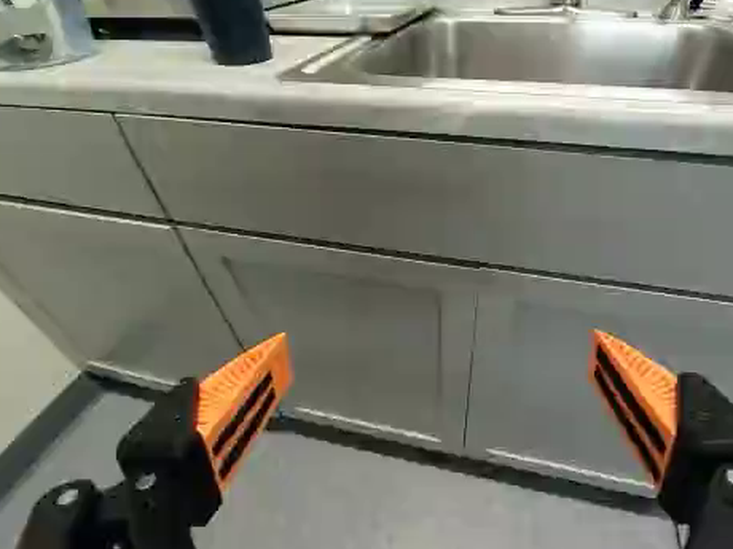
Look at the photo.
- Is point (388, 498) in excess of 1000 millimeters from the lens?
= No.
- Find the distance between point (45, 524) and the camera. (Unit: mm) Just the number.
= 111
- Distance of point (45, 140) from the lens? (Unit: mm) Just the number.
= 597
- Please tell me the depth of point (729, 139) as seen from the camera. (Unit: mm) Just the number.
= 267
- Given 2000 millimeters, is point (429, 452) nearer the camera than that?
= Yes.
